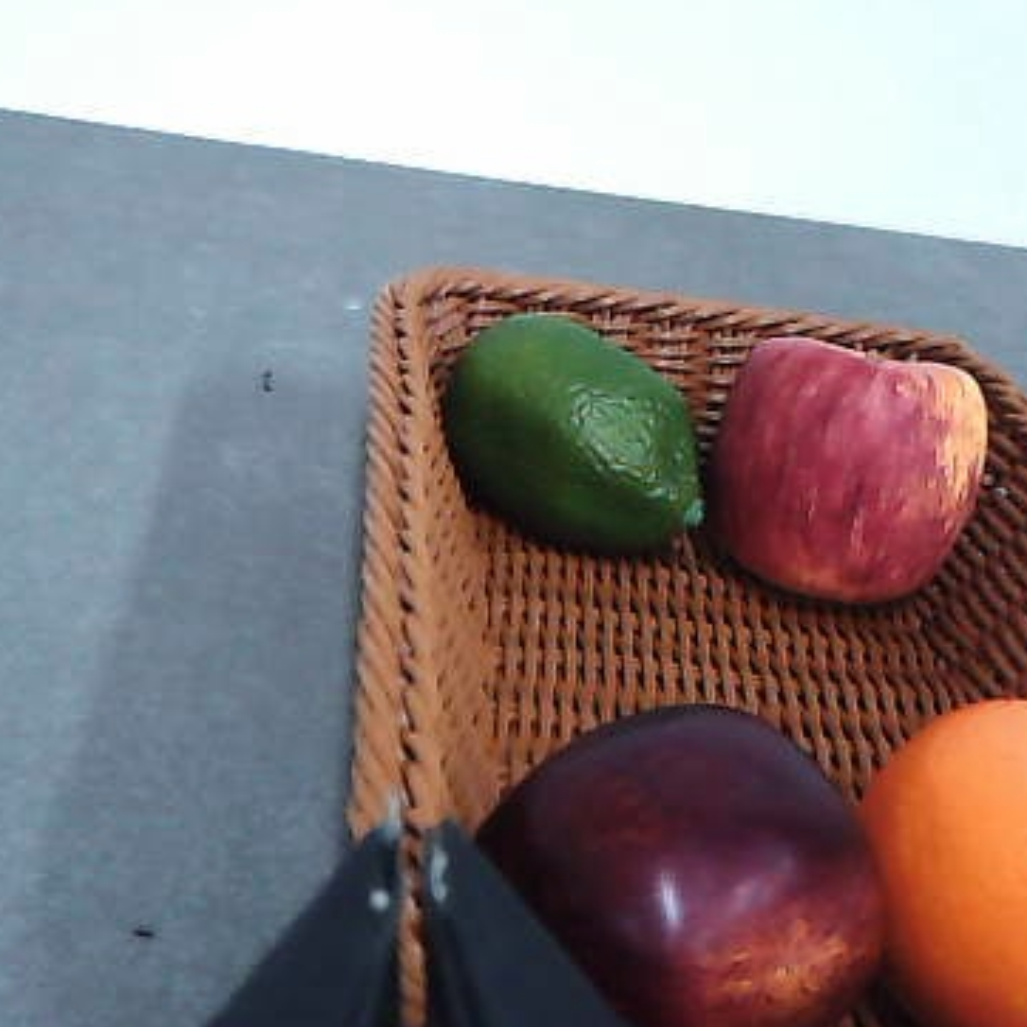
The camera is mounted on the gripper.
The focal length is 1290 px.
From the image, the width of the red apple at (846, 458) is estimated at 0.068 meters.
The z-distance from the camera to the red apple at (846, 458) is 0.331 meters.
